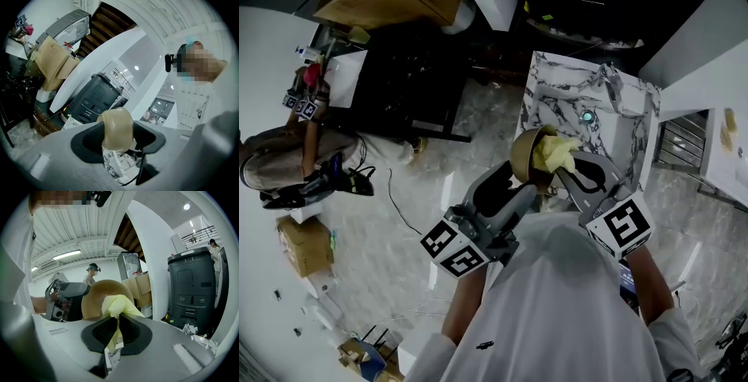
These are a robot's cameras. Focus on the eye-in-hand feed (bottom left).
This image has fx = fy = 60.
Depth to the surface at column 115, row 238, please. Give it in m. 1.76m from the camera.
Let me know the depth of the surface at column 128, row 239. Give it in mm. About 1669mm from the camera.
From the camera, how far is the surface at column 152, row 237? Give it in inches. 27in from the camera.
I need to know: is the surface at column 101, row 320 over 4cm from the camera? Yes.
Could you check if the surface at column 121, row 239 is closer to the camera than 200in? Yes.
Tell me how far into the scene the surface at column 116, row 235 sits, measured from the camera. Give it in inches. Approximately 66in.
